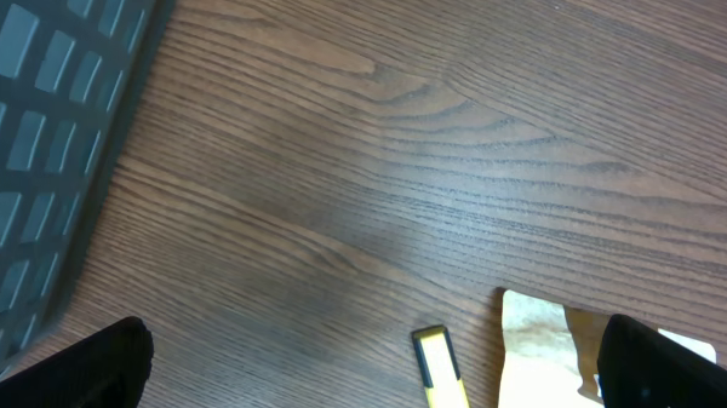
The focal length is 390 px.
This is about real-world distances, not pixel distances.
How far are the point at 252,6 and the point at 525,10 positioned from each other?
0.191 m

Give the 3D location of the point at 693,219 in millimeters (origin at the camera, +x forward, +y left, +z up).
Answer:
(275, -234, -11)

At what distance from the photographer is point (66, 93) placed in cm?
18.2

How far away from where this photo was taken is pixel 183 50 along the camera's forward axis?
26.7cm

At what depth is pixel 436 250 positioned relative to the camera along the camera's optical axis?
269 millimetres

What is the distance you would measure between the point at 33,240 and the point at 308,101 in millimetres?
172

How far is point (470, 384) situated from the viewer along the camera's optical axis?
10.58 inches

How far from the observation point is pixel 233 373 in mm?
264

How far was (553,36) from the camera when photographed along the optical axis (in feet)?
0.902

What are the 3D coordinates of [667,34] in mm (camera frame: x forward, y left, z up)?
(277, -217, 121)

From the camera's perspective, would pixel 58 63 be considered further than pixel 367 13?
No

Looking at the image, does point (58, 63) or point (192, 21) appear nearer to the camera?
point (58, 63)

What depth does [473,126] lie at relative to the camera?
27.2 cm

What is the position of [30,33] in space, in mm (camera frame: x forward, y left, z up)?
(152, 130, 67)

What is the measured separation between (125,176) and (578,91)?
0.318 m

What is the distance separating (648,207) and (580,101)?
8.9cm

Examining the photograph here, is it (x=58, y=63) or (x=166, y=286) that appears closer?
(x=58, y=63)

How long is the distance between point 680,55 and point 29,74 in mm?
385

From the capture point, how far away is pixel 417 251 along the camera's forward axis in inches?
10.59

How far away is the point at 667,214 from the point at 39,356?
1.448 ft

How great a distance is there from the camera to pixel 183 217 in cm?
26.5
